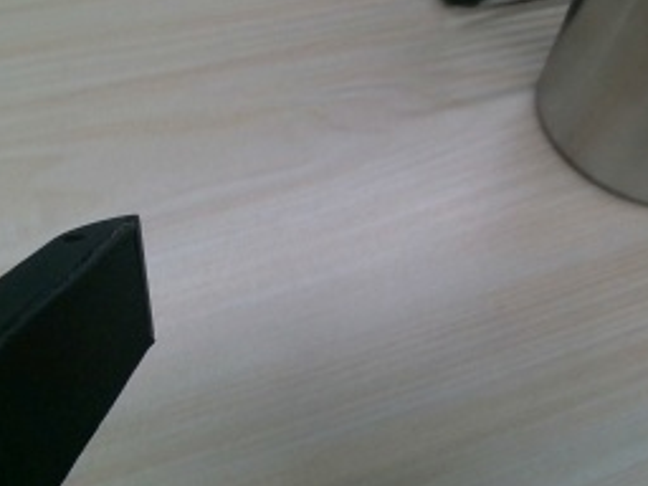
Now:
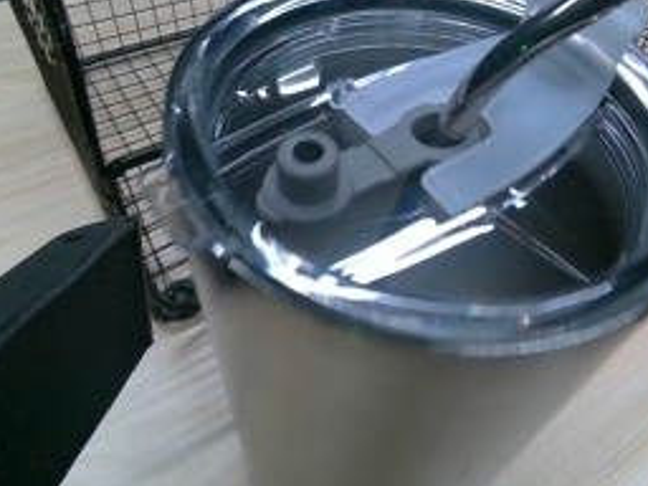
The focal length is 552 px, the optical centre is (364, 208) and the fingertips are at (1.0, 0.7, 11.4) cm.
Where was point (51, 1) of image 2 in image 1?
out of view
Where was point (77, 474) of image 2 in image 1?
[380, 94]
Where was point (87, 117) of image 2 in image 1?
out of view
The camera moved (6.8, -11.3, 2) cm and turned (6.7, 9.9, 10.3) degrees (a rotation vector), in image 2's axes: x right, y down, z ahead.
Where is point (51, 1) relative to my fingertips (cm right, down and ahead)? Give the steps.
Match in image 1: out of view, so can't triangulate
Depth ≈ 13.9 cm
Right of the camera = (x - centre x) × depth / focal length = (51 - 364) × 13.9 / 552 = -7.9 cm
Down from the camera = (y - centre y) × depth / focal length = (1 - 208) × 13.9 / 552 = -5.2 cm
Offset = (right, down, depth) - fingertips = (-7.9, -5.2, 13.9) - (1.0, 0.7, 11.4) = (-8.9, -5.9, 2.5) cm
Would the fingertips close on that exact spot? no
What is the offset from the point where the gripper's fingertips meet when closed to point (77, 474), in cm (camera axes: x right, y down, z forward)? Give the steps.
Match in image 1: (380, 94)
Lens distortion: small
Corrected for the turn = (380, 94) rotated by (-6.7, -9.9, -10.3) degrees = (270, 166)
Disparity in y = 166 - 474 = -308 px
Pixels from centre = 166 - 208 = -42 px
Depth = (focal length × move down - pixels from centre × move ahead) / disparity = (552 × (-11.3) - (-42) × 2) / (-308) = (-6237.6 - (-84)) / (-308) = -6153.6 / (-308) = 20.0 cm
Right of the camera ≈ -10.6 cm
Down from the camera ≈ 9.8 cm
Offset = (right, down, depth) - fingertips = (-10.6, 9.8, 20.0) - (1.0, 0.7, 11.4) = (-11.6, 9.1, 8.6) cm
Would the fingertips close on that exact spot? no
